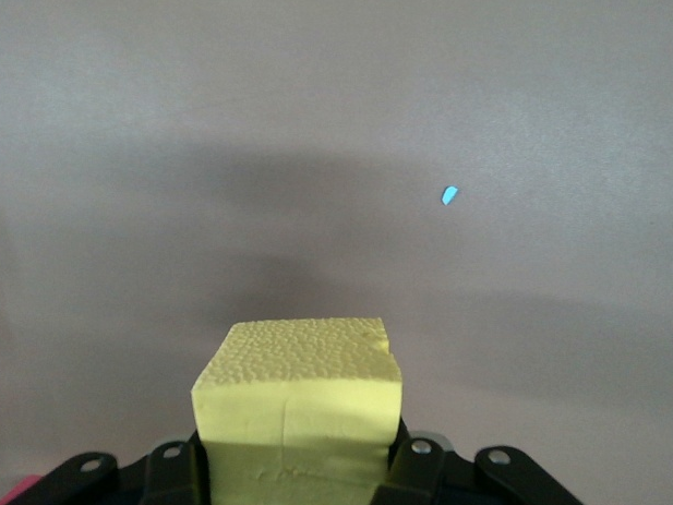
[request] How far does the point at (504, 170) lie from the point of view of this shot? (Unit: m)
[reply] About 0.267 meters from the camera.
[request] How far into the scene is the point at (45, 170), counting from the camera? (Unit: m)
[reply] 0.313 meters or so.
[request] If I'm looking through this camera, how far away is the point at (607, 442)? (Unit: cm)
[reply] Depth: 29.2 centimeters.
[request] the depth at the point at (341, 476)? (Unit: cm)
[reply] Approximately 11.8 centimeters.
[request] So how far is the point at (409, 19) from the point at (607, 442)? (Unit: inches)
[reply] Just about 12.3 inches.
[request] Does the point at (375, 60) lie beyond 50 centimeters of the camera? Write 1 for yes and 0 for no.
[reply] 0
